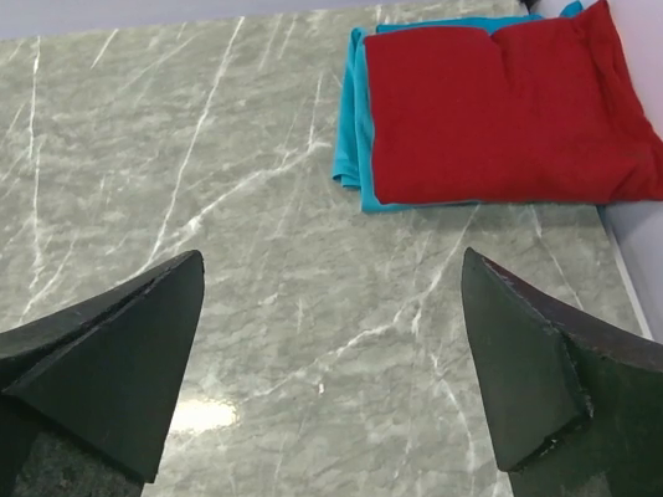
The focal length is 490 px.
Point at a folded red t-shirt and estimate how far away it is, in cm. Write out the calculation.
Position in the image: (505, 113)
Opposite edges: (372, 116), (637, 100)
Apparent size = √((637 - 372)² + (116 - 100)²) = 265 px
True size ≈ 22.9 cm
Depth = focal length × true size / apparent size = 490 × 22.9 / 265 = 42.3 cm
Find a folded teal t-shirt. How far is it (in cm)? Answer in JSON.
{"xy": [345, 132], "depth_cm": 47.1}
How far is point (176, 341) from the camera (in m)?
0.127
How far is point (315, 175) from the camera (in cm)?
46.7
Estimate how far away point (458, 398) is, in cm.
36.9
